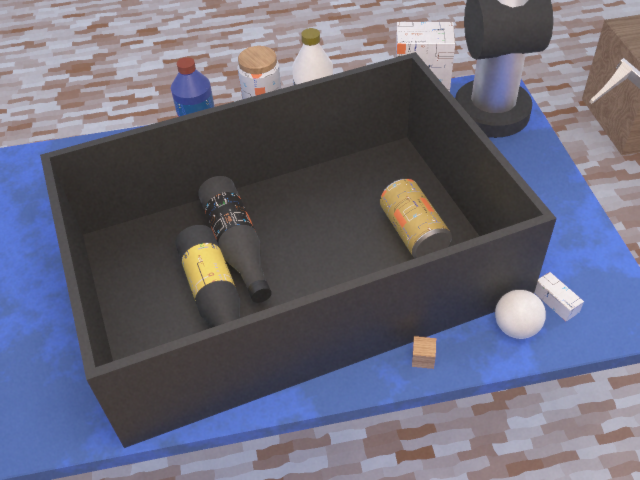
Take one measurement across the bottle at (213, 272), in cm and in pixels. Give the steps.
Real span ≈ 5.8 cm
Opposite edges: (189, 282), (227, 267)
Apparent span = √((227 - 189)² + (282 - 267)²) = 41 px
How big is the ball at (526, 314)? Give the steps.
Real span ≈ 6.5 cm
Opposite edges: (495, 314), (545, 314)
Apparent span = 545 - 495 = 50 px
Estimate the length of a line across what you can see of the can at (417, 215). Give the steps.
Real span ≈ 6.6 cm
Opposite edges: (396, 230), (432, 206)
Apparent span = √((432 - 396)² + (230 - 206)²) = 43 px
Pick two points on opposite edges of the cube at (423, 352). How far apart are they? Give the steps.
Real span ≈ 4.0 cm
Opposite edges: (422, 367), (425, 337)
Apparent span = √((425 - 422)² + (367 - 337)²) = 30 px
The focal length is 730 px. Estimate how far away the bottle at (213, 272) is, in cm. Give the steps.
Distance from the camera = focal length · real span / apparent span = 730 · 5.8 / 41 = 103.3 cm
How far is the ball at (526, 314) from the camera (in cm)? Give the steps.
Distance from the camera = focal length · real span / apparent span = 730 · 6.5 / 50 = 94.9 cm
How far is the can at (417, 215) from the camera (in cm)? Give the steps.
Distance from the camera = focal length · real span / apparent span = 730 · 6.6 / 43 = 112.0 cm
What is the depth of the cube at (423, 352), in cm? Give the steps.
Distance from the camera = focal length · real span / apparent span = 730 · 4.0 / 30 = 97.3 cm
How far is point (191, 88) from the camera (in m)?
1.217
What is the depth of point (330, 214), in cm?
117.3
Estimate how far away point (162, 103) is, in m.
2.589
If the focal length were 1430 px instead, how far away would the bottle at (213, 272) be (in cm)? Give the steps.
Distance from the camera = focal length · real span / apparent span = 1430 · 5.8 / 41 = 202.3 cm
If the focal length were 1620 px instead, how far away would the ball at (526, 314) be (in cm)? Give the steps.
Distance from the camera = focal length · real span / apparent span = 1620 · 6.5 / 50 = 210.6 cm
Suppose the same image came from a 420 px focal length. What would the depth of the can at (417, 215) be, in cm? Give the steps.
Distance from the camera = focal length · real span / apparent span = 420 · 6.6 / 43 = 64.5 cm
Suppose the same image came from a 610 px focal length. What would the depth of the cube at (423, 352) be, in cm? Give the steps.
Distance from the camera = focal length · real span / apparent span = 610 · 4.0 / 30 = 81.3 cm
